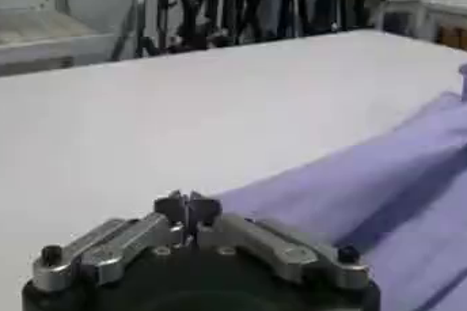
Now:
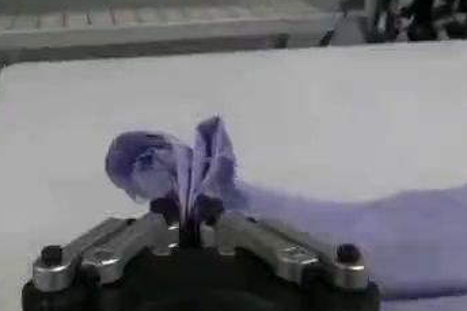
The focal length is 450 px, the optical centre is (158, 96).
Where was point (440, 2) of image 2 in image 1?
[205, 19]
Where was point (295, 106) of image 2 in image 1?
[12, 139]
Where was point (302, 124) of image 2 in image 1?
[12, 160]
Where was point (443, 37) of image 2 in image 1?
[213, 51]
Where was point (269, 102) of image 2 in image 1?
out of view
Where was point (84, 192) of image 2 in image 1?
out of view
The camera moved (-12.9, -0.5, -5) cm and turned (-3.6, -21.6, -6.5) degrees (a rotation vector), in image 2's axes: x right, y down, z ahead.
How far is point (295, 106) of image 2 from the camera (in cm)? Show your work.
Match in image 1: (12, 139)
Lens distortion: small
Corrected for the turn = (12, 139) rotated by (3.6, 21.6, 6.5) degrees = (184, 102)
Shift in x = 184 - 295 = -111 px
Pixels from centre = 184 - 158 = 26 px
Depth = (focal length * move right - pixels from centre * move ahead) / shift = (450 * (-12.9) - 26 * (-5)) / (-111) = (-5805 - (-130)) / (-111) = -5675 / (-111) = 51.1 cm
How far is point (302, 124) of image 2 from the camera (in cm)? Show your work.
Match in image 1: (12, 160)
Lens distortion: small
Corrected for the turn = (12, 160) rotated by (3.6, 21.6, 6.5) degrees = (182, 122)
Shift in x = 182 - 302 = -120 px
Pixels from centre = 182 - 158 = 24 px
Depth = (focal length * move right - pixels from centre * move ahead) / shift = (450 * (-12.9) - 24 * (-5)) / (-120) = (-5805 - (-120)) / (-120) = -5685 / (-120) = 47.4 cm
